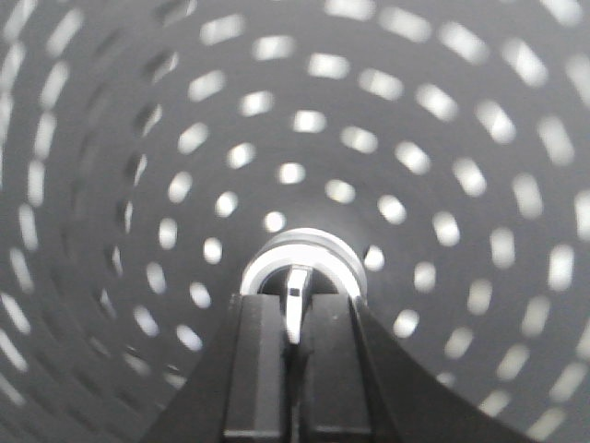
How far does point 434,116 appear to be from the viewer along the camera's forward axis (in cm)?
12.9

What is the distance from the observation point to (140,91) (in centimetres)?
13.8

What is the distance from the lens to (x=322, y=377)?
0.264 ft

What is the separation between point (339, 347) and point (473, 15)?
0.301ft

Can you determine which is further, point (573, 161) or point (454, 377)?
point (454, 377)

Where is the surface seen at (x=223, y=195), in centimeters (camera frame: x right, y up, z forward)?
(-2.2, 0.4, 14.4)

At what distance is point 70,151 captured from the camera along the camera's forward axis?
146mm

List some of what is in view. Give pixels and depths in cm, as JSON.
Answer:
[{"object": "perforated panel", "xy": [84, 208], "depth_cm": 14.9}, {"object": "silver-rimmed knob", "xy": [301, 245], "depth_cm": 12.4}]

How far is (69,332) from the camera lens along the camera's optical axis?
0.518ft

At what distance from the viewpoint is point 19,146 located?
5.77 inches

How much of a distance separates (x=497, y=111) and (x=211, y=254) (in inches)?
3.74

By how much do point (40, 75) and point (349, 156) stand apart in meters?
0.097

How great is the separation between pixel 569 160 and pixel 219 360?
0.103 metres

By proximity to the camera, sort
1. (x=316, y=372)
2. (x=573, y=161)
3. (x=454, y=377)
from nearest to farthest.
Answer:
(x=316, y=372) < (x=573, y=161) < (x=454, y=377)

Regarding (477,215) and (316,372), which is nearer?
(316,372)

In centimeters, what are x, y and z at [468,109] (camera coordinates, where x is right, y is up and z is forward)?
(4.8, 2.7, 12.7)

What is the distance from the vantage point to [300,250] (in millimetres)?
122

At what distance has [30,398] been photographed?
17.1 centimetres
